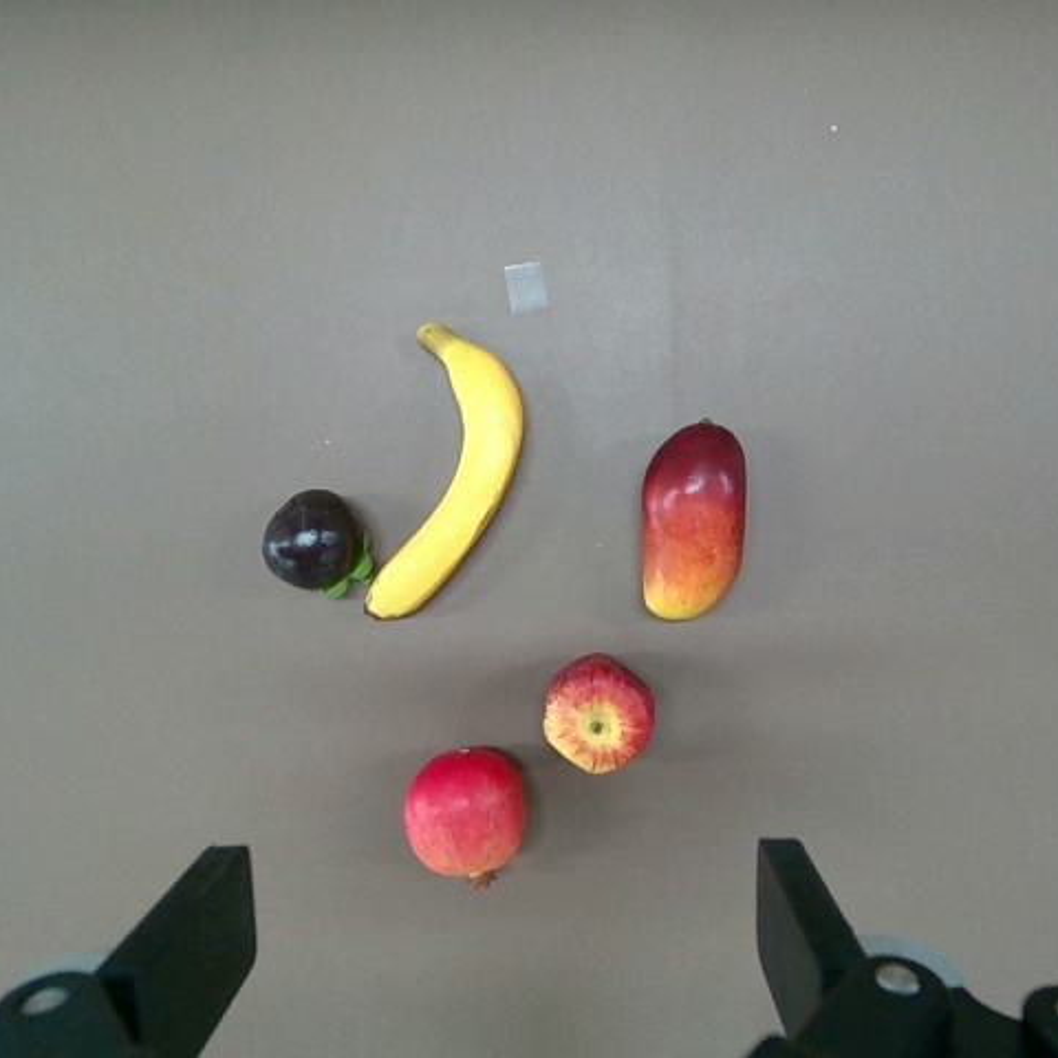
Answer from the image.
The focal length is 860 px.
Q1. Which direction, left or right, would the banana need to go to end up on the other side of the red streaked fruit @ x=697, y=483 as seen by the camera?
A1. right

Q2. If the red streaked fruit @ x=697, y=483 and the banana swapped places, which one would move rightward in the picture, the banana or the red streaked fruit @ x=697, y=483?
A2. the banana

